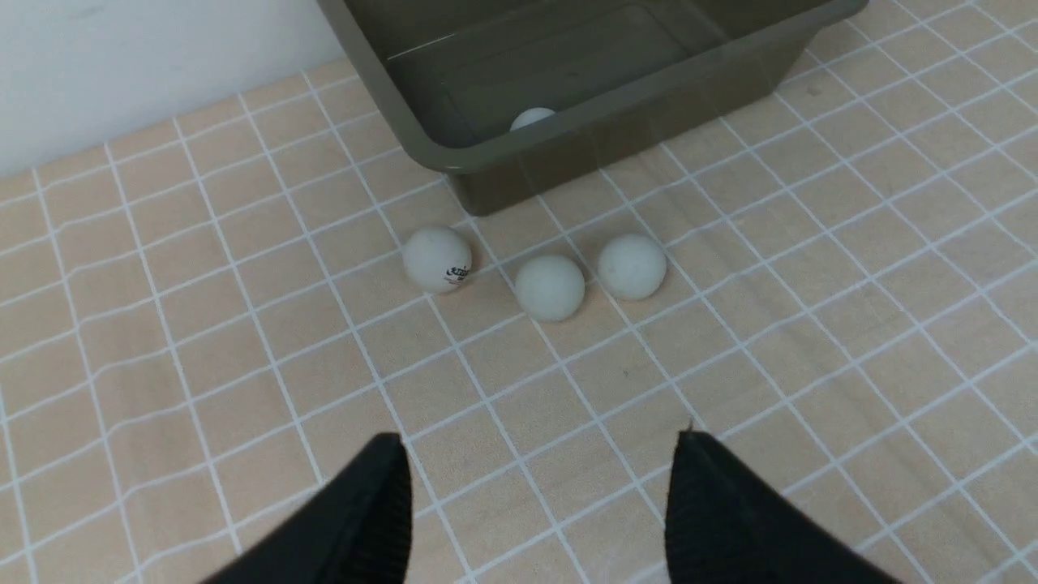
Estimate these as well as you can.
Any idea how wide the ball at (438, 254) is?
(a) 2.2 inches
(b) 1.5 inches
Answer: b
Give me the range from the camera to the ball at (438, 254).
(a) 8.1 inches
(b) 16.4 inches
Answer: b
